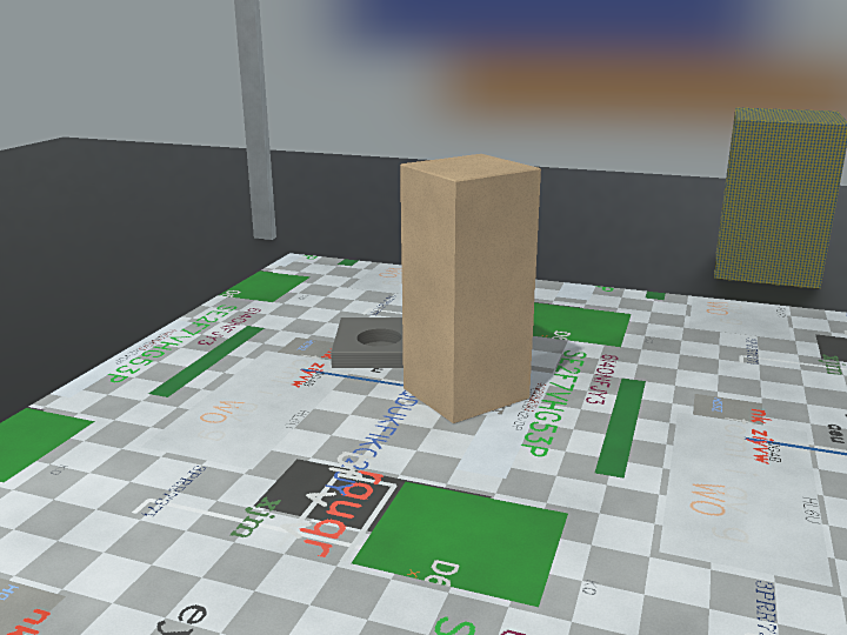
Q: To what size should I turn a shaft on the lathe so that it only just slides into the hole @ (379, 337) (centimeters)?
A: 3.4
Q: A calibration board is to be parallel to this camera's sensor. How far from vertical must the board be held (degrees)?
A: 22
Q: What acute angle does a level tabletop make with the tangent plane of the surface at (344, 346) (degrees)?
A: 1
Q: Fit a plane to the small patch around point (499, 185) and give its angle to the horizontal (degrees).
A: 90
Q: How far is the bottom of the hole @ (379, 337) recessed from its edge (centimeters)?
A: 1.1
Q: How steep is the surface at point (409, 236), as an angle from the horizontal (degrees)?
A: 90
